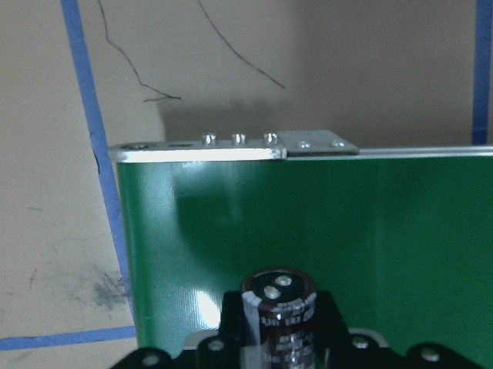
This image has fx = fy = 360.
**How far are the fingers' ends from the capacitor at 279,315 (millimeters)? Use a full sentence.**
Measured at the fingertips, my distance to the capacitor at 279,315 is 31 mm.

